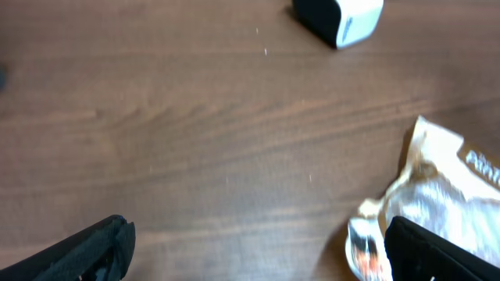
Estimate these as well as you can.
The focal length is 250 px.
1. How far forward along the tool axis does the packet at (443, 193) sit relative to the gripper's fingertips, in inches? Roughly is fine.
I'd say 3 inches.
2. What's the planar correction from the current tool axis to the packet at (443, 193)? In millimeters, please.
You'd move 148 millimeters to the right and 49 millimeters down.
